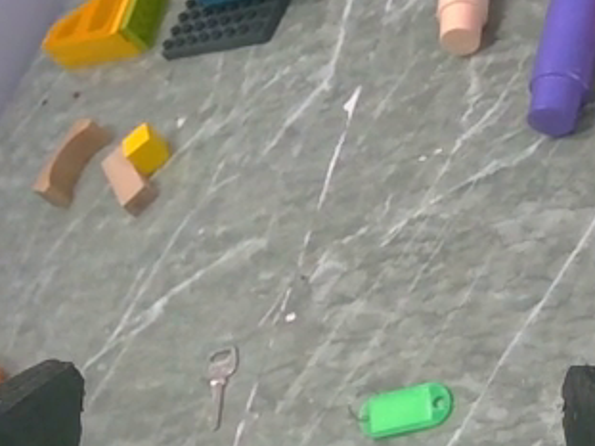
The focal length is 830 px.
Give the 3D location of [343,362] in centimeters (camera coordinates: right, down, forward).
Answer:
(2.5, 7.5, 44.1)

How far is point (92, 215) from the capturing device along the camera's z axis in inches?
27.05

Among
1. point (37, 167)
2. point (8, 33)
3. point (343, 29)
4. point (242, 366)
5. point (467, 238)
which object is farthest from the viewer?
point (8, 33)

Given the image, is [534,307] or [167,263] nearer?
[534,307]

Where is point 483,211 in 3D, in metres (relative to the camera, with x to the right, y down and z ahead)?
(0.100, -0.006, 0.442)

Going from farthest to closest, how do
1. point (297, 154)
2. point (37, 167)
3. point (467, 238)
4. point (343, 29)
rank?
point (37, 167) > point (343, 29) > point (297, 154) > point (467, 238)

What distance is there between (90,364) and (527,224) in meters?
0.318

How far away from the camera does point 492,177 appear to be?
45.3 cm

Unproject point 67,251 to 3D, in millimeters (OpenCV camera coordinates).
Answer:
(-184, 24, 681)

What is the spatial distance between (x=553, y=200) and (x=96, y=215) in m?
0.395

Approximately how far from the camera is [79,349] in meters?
0.596

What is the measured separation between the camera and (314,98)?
0.594 metres

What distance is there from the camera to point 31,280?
2.258 feet

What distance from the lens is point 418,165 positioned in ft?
1.615

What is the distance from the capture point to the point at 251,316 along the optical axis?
0.506 m

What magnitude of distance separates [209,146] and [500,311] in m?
0.309

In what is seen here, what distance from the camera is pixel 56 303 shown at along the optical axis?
0.644 metres

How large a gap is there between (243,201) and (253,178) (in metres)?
0.020

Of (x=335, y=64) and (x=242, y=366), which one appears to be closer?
(x=242, y=366)

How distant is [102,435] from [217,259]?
0.134 meters

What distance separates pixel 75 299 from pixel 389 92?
280mm

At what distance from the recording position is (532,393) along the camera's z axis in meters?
0.365
